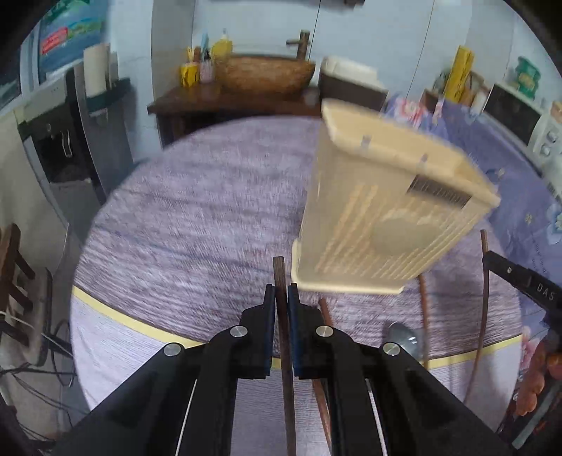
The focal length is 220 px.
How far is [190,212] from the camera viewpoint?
25.3 centimetres

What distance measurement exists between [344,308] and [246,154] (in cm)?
28.6

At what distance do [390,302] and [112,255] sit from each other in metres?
0.33

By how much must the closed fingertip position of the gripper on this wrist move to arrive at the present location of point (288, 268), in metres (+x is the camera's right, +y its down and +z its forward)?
(0.007, 0.000, 0.092)

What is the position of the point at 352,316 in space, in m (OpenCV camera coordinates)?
(0.070, 0.081, 0.195)

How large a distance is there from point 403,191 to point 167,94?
91.0 cm

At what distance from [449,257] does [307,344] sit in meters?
0.32

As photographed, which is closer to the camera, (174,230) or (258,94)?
(174,230)

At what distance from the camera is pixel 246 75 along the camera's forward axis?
0.54 m

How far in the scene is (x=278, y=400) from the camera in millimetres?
140

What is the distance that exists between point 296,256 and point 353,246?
0.08 m

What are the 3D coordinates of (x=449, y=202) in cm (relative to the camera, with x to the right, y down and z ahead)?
(10.7, -2.1, 10.5)

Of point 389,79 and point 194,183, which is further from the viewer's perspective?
point 389,79

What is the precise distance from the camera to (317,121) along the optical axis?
1.639ft

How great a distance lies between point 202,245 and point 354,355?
7.89 inches

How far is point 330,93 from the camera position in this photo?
571 mm

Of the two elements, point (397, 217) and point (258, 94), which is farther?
point (258, 94)

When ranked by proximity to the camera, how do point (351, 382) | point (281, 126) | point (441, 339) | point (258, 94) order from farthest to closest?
point (258, 94)
point (281, 126)
point (441, 339)
point (351, 382)

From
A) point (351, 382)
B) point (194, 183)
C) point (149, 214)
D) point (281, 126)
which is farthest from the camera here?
point (281, 126)

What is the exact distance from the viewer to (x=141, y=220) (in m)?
0.23

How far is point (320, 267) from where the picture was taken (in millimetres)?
181

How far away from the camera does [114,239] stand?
0.684ft

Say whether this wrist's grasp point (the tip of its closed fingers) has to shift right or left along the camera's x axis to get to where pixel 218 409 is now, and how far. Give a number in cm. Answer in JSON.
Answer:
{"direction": "left", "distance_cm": 1.6}

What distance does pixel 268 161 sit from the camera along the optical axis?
34.2cm

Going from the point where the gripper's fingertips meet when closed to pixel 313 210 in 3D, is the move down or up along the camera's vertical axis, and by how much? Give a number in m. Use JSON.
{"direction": "up", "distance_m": 0.052}

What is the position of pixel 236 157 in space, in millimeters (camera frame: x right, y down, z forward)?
(-77, -131, 340)

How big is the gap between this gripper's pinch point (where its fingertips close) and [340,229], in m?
0.06
